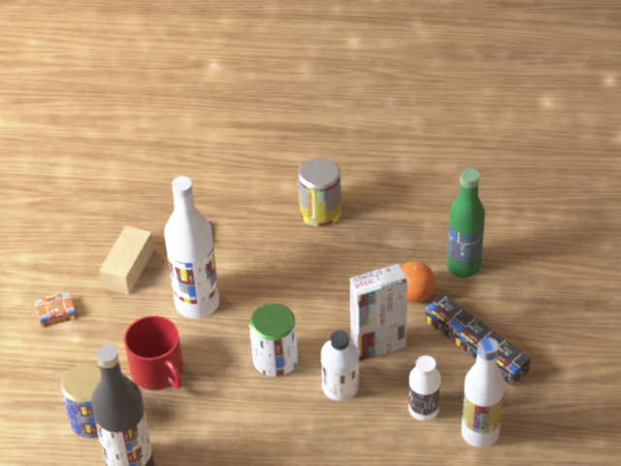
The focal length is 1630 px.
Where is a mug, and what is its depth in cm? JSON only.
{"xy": [154, 353], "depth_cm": 272.0}
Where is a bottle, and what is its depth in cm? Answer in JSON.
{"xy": [340, 367], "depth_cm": 258.3}
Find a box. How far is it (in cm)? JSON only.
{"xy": [378, 312], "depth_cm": 261.9}
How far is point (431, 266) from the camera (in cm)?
283.0
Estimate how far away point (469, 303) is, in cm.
277.6
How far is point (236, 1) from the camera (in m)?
3.291
